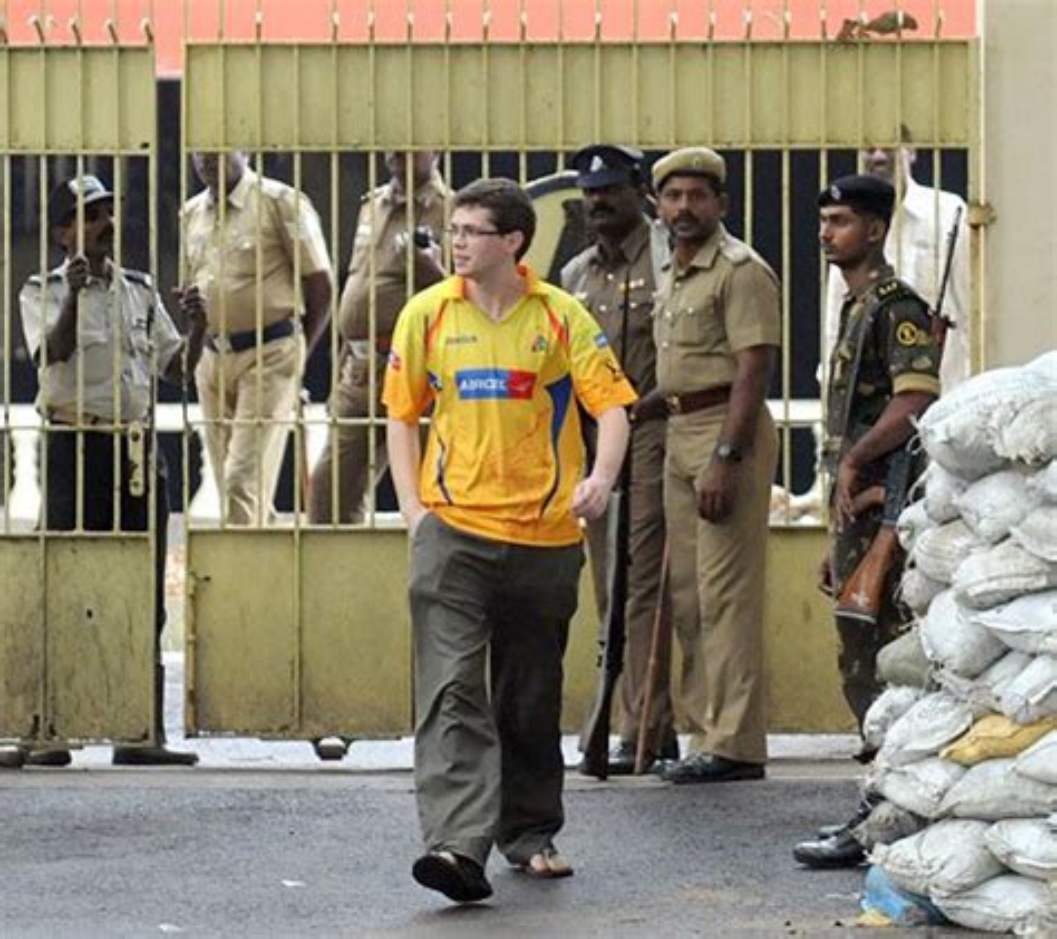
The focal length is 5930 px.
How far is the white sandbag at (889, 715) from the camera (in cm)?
1520.3
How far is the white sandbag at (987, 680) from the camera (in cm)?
1417.7
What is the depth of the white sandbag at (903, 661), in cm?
1516.4
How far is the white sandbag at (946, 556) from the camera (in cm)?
1465.8
